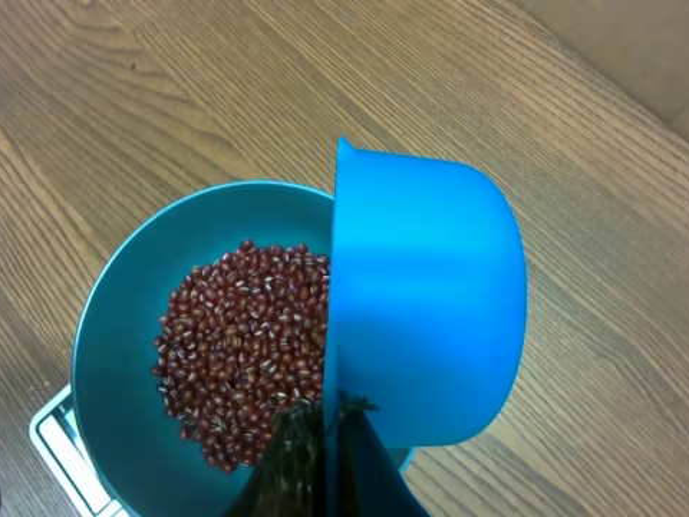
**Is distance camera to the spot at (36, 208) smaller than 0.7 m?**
yes

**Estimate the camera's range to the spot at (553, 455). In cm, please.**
approx. 29.8 cm

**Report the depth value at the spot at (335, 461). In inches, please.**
approx. 3.0 in

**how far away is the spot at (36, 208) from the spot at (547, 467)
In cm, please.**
approx. 39.8 cm

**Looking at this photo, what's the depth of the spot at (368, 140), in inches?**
approx. 14.0 in

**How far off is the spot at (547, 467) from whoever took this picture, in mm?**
approx. 296 mm

